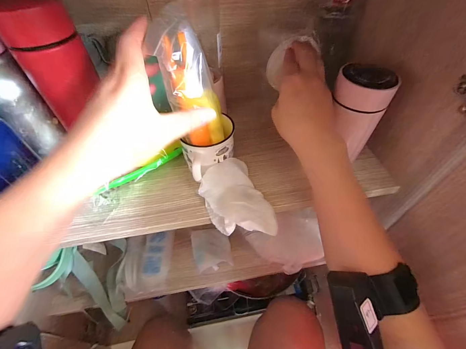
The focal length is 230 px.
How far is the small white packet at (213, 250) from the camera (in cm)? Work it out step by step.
Endpoints: (210, 228), (210, 270)
True size ≈ 9.2 cm
Size in pixels = 270 - 228 = 42 px
Distance from the camera = focal length * true size / size in pixels = 230 * 9.2 / 42 = 50.4 cm
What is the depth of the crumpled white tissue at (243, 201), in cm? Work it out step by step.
Endpoints: (226, 159), (273, 236)
True size ≈ 11.3 cm
Size in pixels = sqrt((273 - 226)^2 + (236 - 159)^2) = 90 px
Distance from the camera = focal length * true size / size in pixels = 230 * 11.3 / 90 = 28.9 cm
